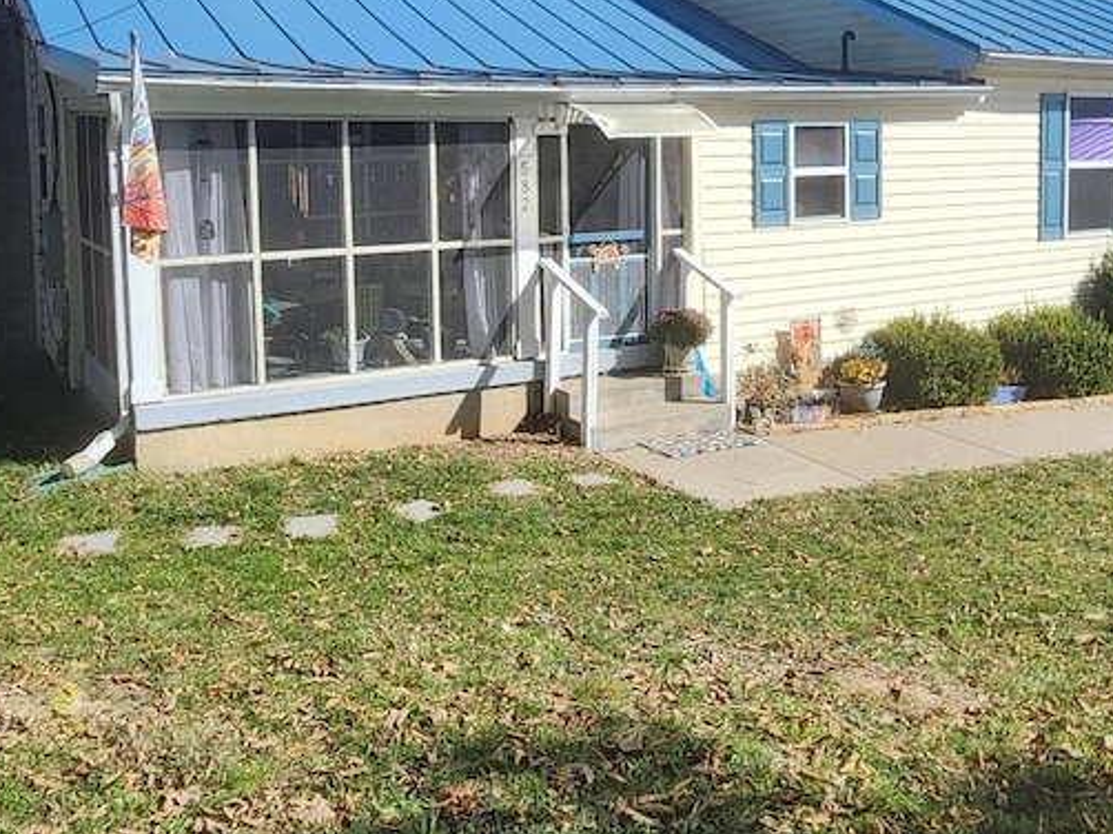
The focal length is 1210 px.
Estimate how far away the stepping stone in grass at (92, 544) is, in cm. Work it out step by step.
Edge pixels: (56, 550), (119, 540)
Actual span ~ 35.8 cm
Span in pixels = sqrt((119 - 56)**2 + (550 - 540)**2) = 64 px
Depth = focal length * actual span / span in pixels = 1210 * 35.8 / 64 = 676.8 cm
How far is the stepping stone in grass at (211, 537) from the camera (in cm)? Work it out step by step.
Edge pixels: (184, 539), (241, 535)
Actual span ~ 33.3 cm
Span in pixels = sqrt((241 - 184)**2 + (539 - 535)**2) = 57 px
Depth = focal length * actual span / span in pixels = 1210 * 33.3 / 57 = 706.9 cm
